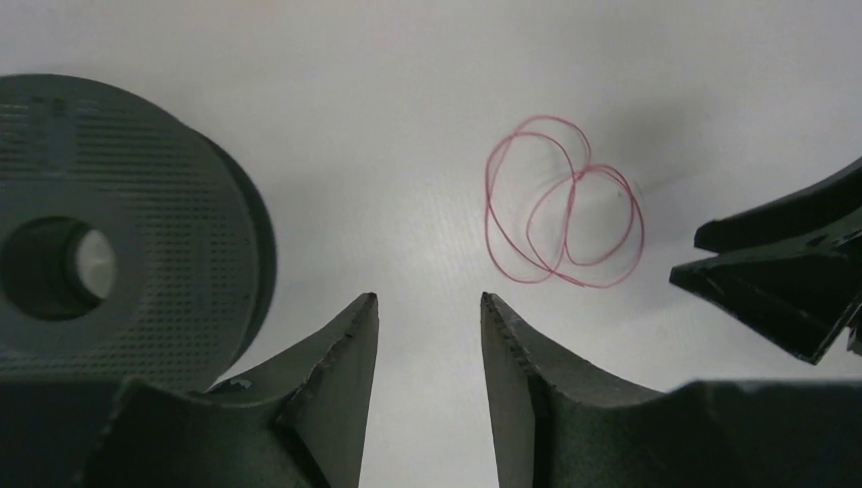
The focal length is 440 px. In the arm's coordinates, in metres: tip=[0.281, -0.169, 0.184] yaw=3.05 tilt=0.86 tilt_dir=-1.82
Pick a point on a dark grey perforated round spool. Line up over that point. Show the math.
Dark grey perforated round spool: pixel (112, 172)
Where the gripper would land: (389, 271)
Error right in the picture: about -0.151 m
Error up in the picture: about 0.057 m
Picture right, in the arm's axes = (cos(yaw), sin(yaw)) = (cos(3.05), sin(3.05)) = (-0.996, 0.091)
Picture up, in the arm's axes = (-sin(yaw), cos(yaw)) = (-0.091, -0.996)
Move = error right * picture right + error up * picture up = -0.151 * (-0.996, 0.091) + 0.057 * (-0.091, -0.996) = (0.145, -0.071) m
Target = tip + move = (0.281, -0.169) + (0.145, -0.071) = (0.426, -0.240) m
Length of the move = sqrt(0.145^2 + (-0.071)^2) = 0.161 m
Already lined up (within 0.02 m)? 0.161 >= 0.02, so no
